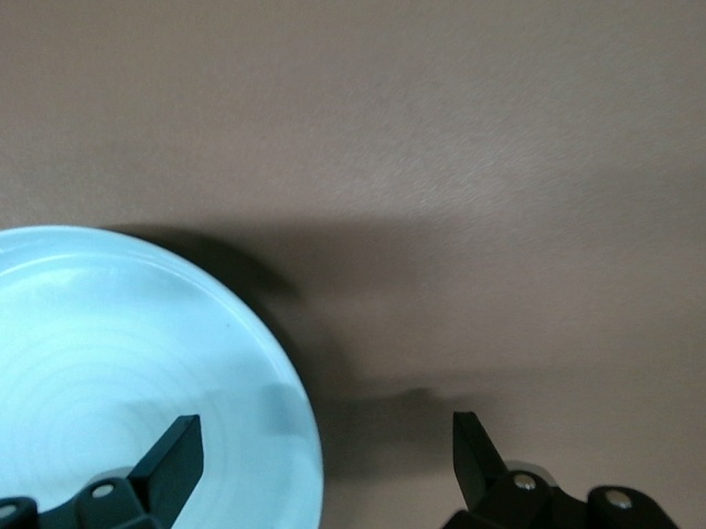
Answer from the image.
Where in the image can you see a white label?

No white label in view

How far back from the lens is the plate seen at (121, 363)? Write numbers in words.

One hundred sixty-six millimetres

